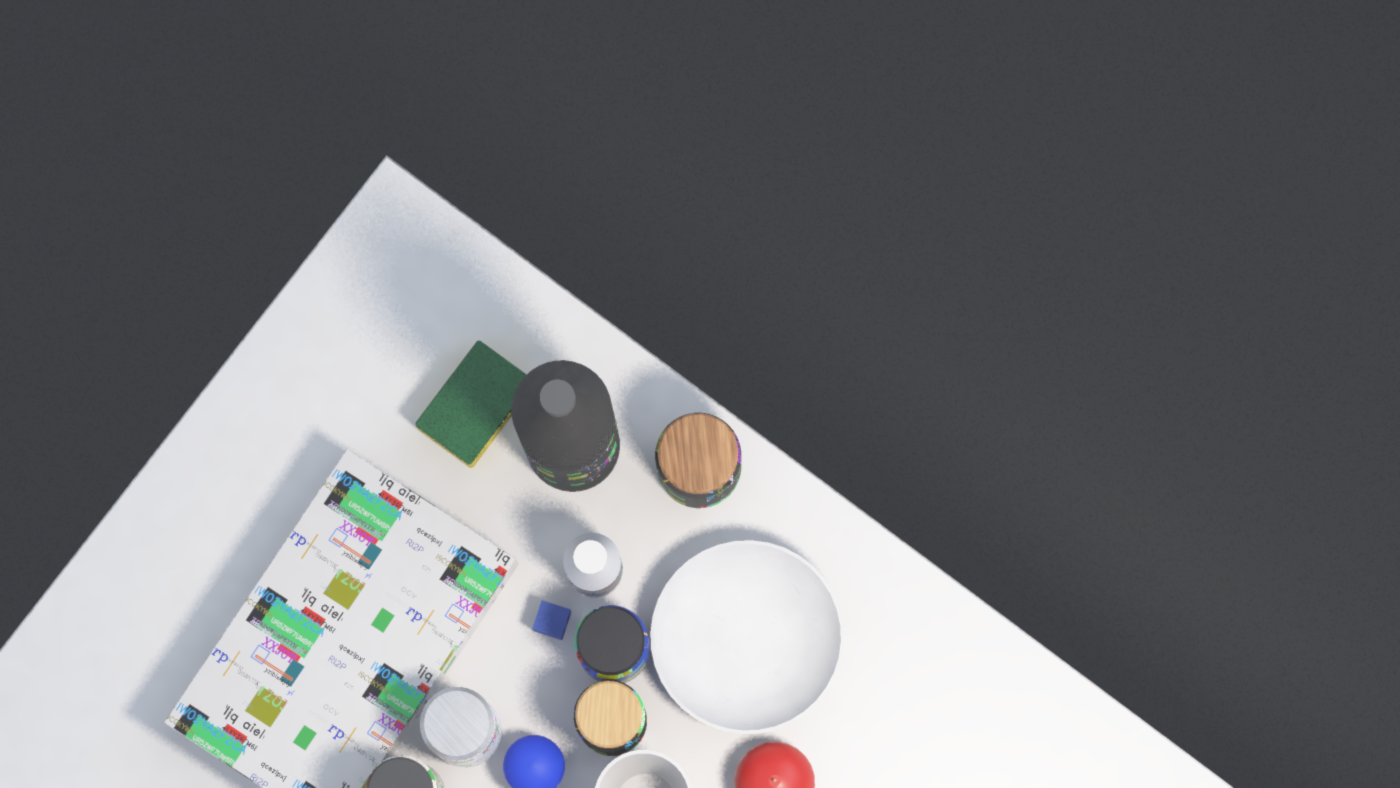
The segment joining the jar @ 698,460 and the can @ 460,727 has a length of 1 foot.
